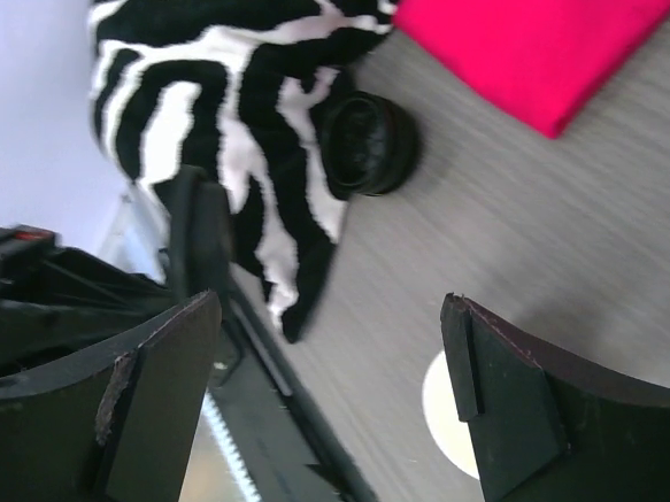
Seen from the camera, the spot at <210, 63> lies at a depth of 40.0 centimetres.
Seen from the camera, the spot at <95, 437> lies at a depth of 7.7 centimetres.
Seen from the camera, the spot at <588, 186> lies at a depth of 32.9 centimetres.
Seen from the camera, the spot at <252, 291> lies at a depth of 56.2 centimetres.
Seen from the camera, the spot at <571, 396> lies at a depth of 7.1 centimetres.
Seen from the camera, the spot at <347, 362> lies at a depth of 45.9 centimetres.
